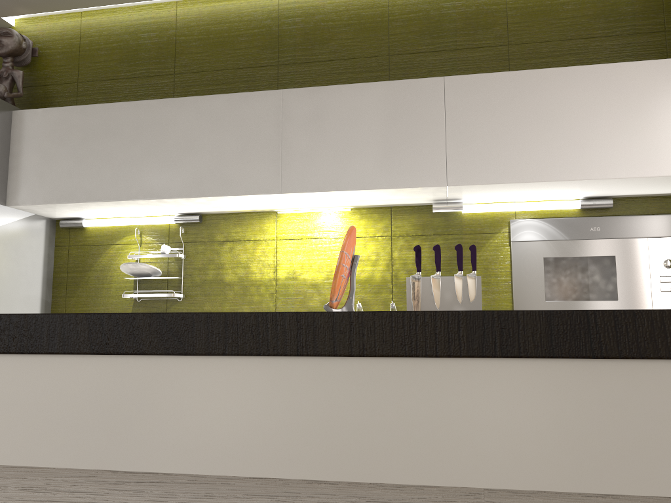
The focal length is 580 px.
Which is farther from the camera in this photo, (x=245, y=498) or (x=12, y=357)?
(x=245, y=498)

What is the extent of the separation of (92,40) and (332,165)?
5.14 ft

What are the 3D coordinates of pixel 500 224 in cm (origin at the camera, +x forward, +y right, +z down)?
(245, 69, -11)

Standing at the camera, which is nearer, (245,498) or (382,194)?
(245,498)

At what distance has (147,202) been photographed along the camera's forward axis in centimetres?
244

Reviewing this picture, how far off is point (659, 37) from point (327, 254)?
166cm

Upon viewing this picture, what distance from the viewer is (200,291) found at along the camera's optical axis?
266 centimetres

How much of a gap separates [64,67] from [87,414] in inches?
106

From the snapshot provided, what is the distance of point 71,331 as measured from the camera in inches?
29.6

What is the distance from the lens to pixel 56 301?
2.79m

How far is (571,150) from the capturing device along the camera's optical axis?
6.92 ft

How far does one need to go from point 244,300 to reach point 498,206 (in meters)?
1.18

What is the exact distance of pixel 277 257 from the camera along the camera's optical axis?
261 centimetres

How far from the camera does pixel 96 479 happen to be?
0.94 meters

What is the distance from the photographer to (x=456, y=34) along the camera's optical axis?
2585mm

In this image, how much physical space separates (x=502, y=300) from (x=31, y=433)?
1.98 metres

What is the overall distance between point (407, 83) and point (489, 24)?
0.62 metres

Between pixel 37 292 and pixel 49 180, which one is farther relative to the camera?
pixel 37 292

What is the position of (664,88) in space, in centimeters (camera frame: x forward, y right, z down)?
(207, 117, -58)

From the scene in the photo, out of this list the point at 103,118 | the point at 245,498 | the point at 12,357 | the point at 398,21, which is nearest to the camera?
the point at 12,357

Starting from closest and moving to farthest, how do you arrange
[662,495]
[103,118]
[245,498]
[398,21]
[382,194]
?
[662,495] < [245,498] < [382,194] < [103,118] < [398,21]

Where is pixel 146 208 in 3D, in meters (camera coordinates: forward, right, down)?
(2.58, -0.84, -0.19)

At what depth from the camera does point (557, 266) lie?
238 centimetres
